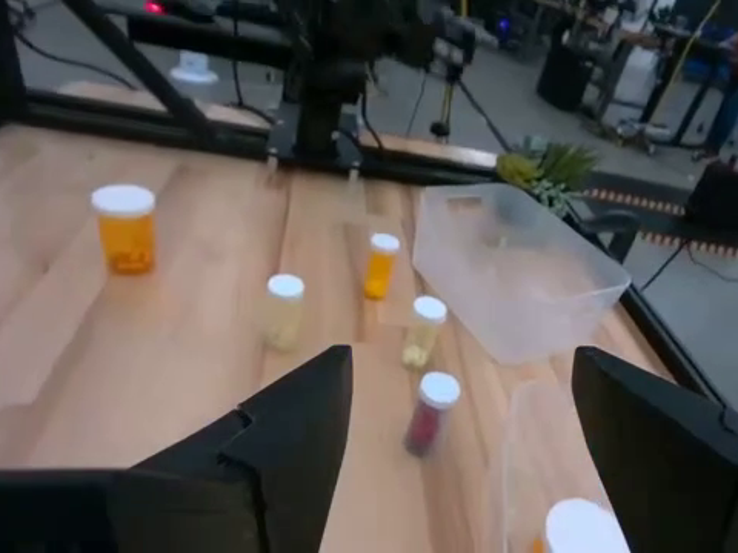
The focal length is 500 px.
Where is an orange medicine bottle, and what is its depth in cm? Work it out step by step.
Pixel: (123, 201)
Edge pixels: (123, 185), (123, 272)
Apparent size = 272 - 185 = 87 px
Physical size ≈ 7.3 cm
Distance from the camera = focal length · physical size / apparent size = 500 · 7.3 / 87 = 42.0 cm
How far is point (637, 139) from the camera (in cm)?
453.0
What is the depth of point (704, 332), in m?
2.372
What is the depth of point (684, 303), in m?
2.556
